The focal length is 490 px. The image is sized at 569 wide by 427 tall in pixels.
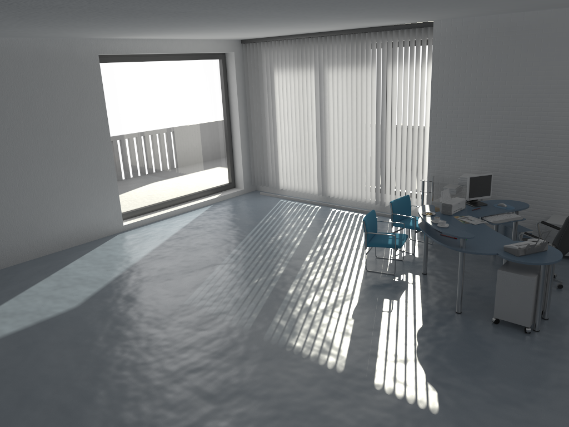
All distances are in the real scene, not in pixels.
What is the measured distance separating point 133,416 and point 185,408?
417 mm

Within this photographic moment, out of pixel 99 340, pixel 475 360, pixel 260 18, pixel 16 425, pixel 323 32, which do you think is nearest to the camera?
pixel 16 425

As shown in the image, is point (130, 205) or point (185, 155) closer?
point (130, 205)

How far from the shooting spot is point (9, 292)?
21.1 ft

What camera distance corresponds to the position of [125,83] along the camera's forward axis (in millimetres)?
8625

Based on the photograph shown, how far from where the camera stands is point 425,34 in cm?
767

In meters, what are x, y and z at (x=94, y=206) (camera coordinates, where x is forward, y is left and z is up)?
(8.18, 3.15, 0.12)

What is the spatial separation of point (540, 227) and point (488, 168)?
113 centimetres

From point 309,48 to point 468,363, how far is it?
6434mm

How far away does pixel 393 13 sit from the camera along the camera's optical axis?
5936mm

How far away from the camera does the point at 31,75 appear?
712 cm

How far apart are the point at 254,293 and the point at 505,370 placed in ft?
9.54

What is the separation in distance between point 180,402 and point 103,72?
6.13 m

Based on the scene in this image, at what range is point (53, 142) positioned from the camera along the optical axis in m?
7.50

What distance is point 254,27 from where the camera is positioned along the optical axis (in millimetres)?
7039

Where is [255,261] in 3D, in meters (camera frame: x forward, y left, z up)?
(7.05, 0.42, -0.69)

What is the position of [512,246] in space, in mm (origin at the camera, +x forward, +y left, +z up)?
(4910, -2267, -324)

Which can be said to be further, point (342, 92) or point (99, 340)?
point (342, 92)

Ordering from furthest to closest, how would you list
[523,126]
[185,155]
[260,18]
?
1. [185,155]
2. [523,126]
3. [260,18]

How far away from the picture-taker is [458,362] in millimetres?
4503

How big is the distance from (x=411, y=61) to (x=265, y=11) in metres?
3.64

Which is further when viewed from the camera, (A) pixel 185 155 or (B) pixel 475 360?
(A) pixel 185 155

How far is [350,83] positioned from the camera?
8793mm
